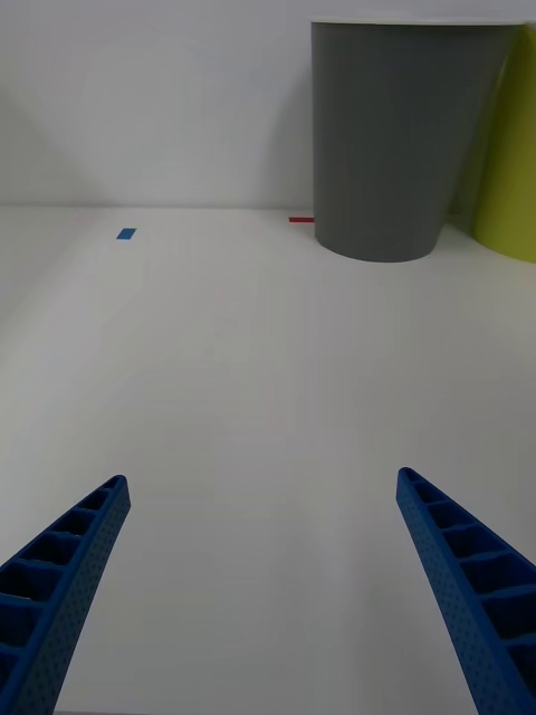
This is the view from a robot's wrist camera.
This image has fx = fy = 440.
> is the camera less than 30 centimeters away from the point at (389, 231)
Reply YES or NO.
NO
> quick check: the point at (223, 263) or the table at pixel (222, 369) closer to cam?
The table at pixel (222, 369)
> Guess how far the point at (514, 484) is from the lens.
27.3 centimeters
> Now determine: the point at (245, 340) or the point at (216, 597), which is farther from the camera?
The point at (245, 340)
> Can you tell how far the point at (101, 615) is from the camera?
21.0 centimeters
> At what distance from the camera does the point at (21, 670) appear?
8.1 centimeters
